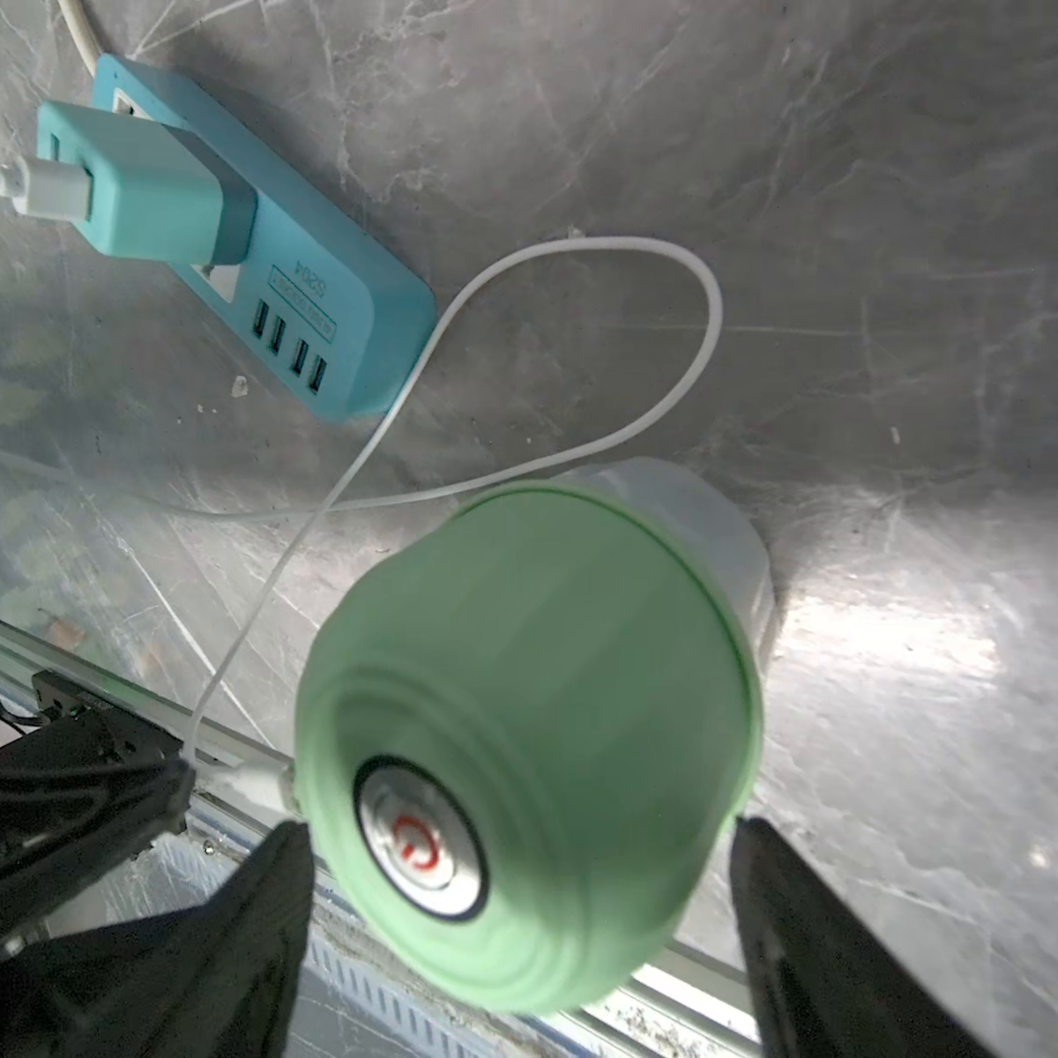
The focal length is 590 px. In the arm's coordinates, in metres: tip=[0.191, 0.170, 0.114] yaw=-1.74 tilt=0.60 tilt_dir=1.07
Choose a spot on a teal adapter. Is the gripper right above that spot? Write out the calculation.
Teal adapter: at (316, 295)
Going straight down, the gripper lands at: (508, 853)
Offset right in the image ≈ -0.122 m
Offset up in the image ≈ 0.086 m
Image right, in the arm's axes = (cos(yaw), sin(yaw)) = (cos(-1.74), sin(-1.74)) = (-0.168, -0.986)
Image up, in the arm's axes = (-sin(yaw), cos(yaw)) = (0.986, -0.168)
Move = offset right × image right + offset up × image up = -0.122 × (-0.168, -0.986) + 0.086 × (0.986, -0.168) = (0.105, 0.106) m
New position = tip + move = (0.191, 0.170) + (0.105, 0.106) = (0.296, 0.276) m
Length of the move = √(0.105² + 0.106²) = 0.149 m
Lined up (within 0.02 m)? 0.149 ≥ 0.02, so no
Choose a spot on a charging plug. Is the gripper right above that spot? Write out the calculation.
Charging plug: at (169, 200)
Going straight down, the gripper lands at: (508, 853)
Offset right in the image ≈ -0.148 m
Offset up in the image ≈ 0.110 m
Image right, in the arm's axes = (cos(yaw), sin(yaw)) = (cos(-1.74), sin(-1.74)) = (-0.168, -0.986)
Image up, in the arm's axes = (-sin(yaw), cos(yaw)) = (0.986, -0.168)
Move = offset right × image right + offset up × image up = -0.148 × (-0.168, -0.986) + 0.110 × (0.986, -0.168) = (0.133, 0.127) m
New position = tip + move = (0.191, 0.170) + (0.133, 0.127) = (0.324, 0.297) m
Length of the move = √(0.133² + 0.127²) = 0.184 m
Lined up (within 0.02 m)? 0.184 ≥ 0.02, so no
